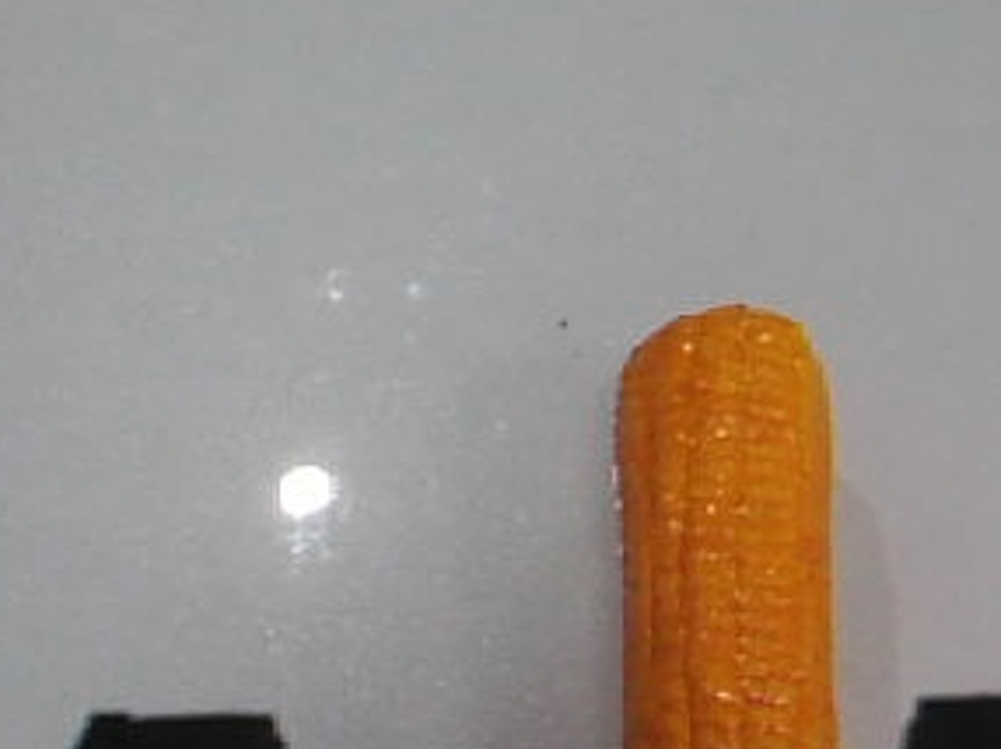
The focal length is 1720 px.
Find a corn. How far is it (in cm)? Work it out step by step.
Position in the image: (726, 414)
Edge pixels: (625, 662), (832, 657)
Span in pixels = √((832 − 625)² + (662 − 657)²) = 207 px
Physical span ≈ 3.7 cm
Depth = focal length × physical span / span in pixels = 1720 × 3.7 / 207 = 30.7 cm
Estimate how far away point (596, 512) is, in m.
0.374
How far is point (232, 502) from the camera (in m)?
0.383
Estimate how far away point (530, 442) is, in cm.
38.5
